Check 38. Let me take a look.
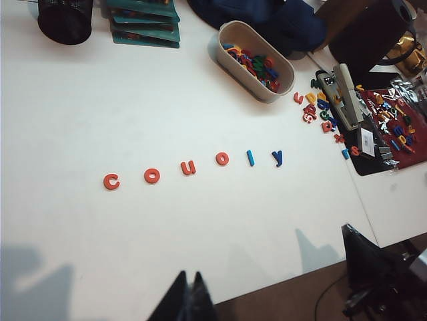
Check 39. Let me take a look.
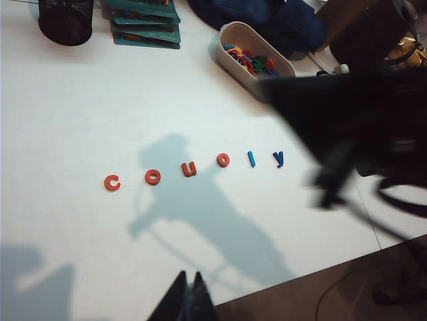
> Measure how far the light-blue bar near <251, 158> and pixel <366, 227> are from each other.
29.4 cm
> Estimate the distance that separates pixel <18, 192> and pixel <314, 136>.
39.6 cm
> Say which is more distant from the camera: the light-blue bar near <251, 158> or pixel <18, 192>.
The light-blue bar near <251, 158>
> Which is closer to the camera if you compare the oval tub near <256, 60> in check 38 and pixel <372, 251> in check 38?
Pixel <372, 251> in check 38
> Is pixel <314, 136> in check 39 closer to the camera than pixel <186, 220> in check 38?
Yes
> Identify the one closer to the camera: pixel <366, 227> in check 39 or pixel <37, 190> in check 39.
Pixel <37, 190> in check 39
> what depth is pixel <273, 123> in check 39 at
65.1 cm
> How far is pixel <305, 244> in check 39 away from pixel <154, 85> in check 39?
40.8 cm
